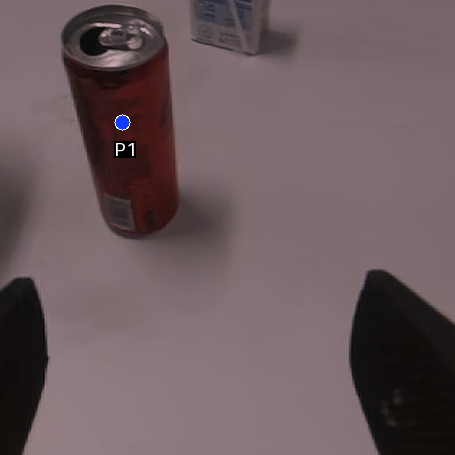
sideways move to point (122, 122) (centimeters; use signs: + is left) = +3.8
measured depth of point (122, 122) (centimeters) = 31.0
